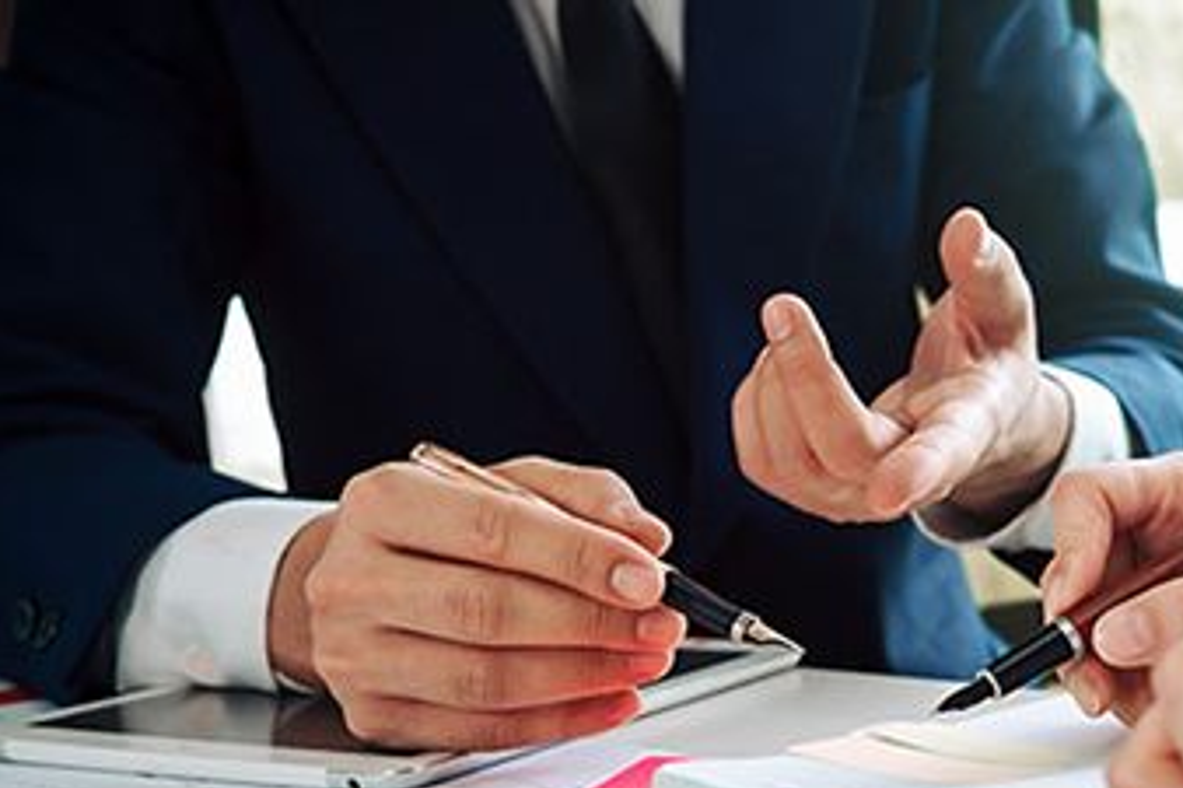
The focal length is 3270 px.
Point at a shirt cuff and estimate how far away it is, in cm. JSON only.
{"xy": [211, 597], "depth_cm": 93.5}
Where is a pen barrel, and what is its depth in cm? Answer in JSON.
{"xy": [1174, 565], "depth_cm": 80.3}
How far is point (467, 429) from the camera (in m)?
1.124
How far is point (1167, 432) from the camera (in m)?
1.073
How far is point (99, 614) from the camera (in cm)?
95.6
